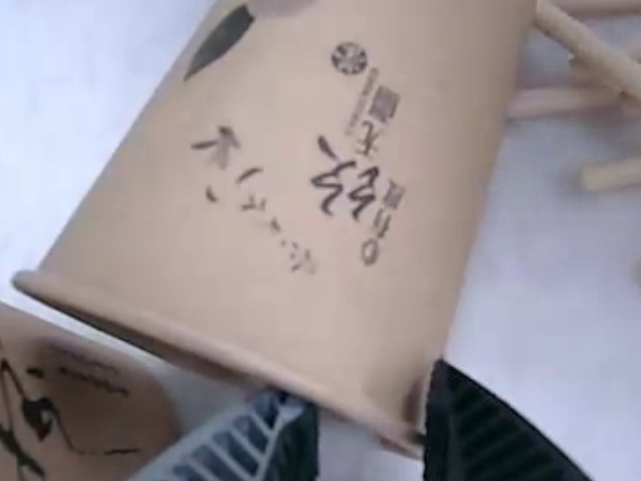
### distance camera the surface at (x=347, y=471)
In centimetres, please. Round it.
around 16 cm

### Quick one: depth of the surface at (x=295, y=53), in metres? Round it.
around 0.12 m

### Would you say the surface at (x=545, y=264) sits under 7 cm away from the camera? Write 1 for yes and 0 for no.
0

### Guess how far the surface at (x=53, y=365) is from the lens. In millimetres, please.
around 122 mm

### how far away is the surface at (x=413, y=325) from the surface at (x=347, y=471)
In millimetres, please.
around 50 mm

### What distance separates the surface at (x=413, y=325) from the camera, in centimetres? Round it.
around 12 cm

